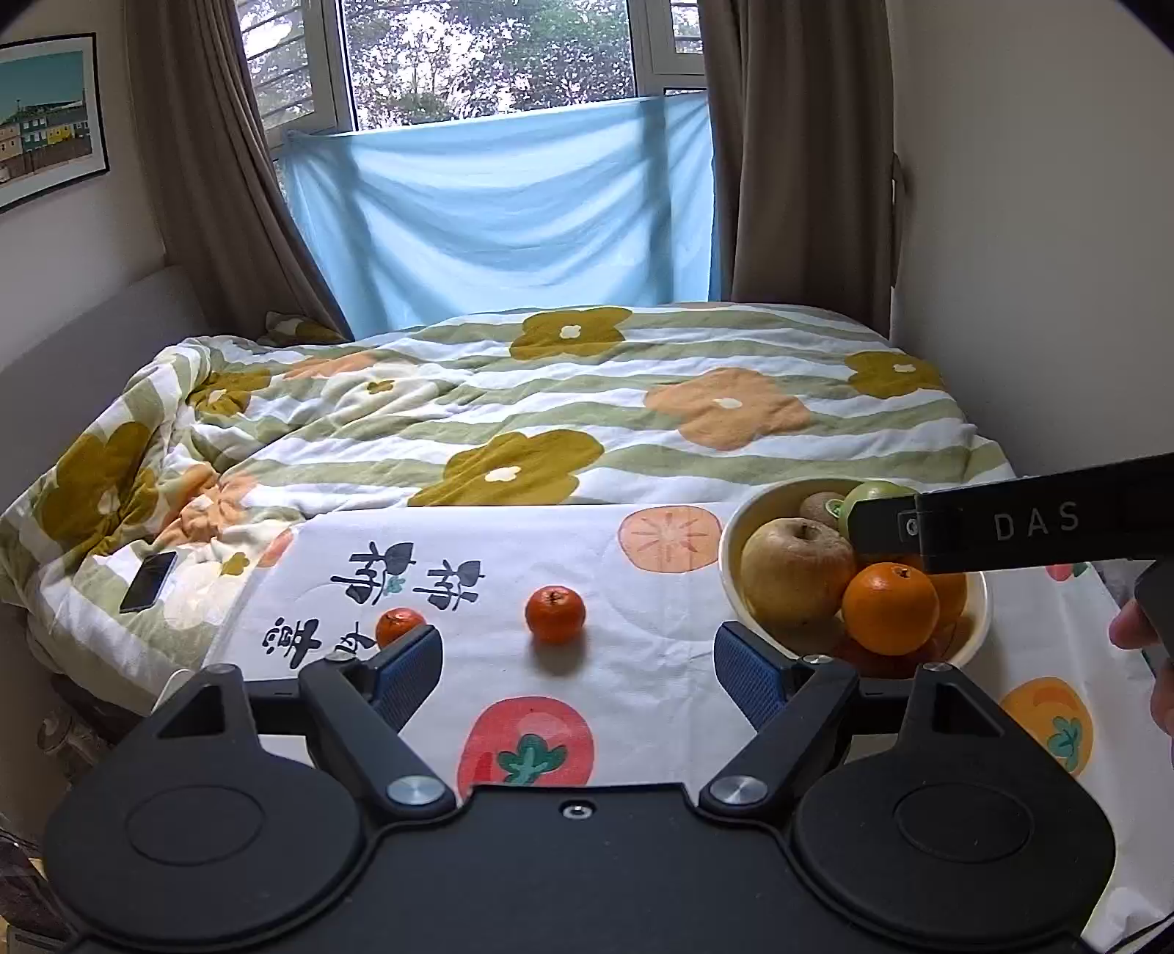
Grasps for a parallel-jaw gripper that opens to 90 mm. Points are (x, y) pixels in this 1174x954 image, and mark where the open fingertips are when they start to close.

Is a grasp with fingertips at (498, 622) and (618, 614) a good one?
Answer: Yes

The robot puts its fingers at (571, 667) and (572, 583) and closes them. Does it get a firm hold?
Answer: Yes

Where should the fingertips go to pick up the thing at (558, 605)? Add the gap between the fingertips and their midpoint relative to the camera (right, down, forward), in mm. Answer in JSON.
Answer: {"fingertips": [[530, 663], [576, 586]], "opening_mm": 70, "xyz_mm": [-15, 74, 358]}

